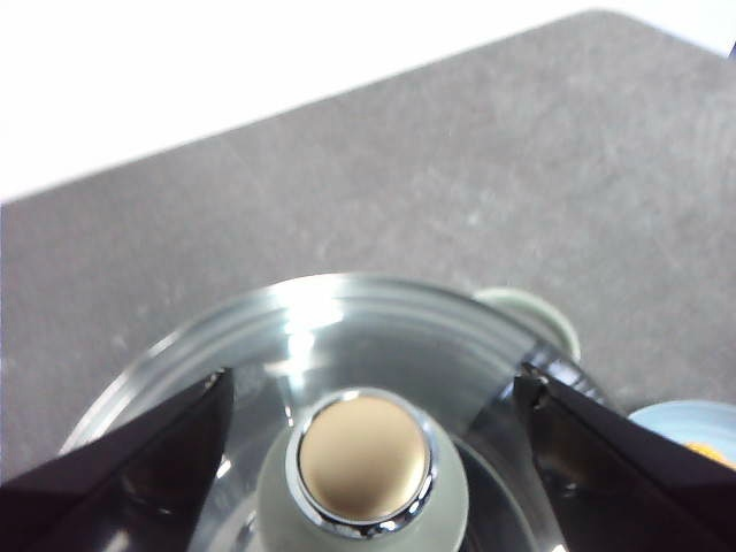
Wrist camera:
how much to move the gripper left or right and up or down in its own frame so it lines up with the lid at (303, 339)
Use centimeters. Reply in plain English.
Aligning the claw with the lid at (303, 339) in the end effector's frame takes 3.9 cm left and 5.6 cm down.

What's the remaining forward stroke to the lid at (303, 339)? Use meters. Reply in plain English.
The gripper's remaining advance to be level with the lid at (303, 339) is 0.131 m.

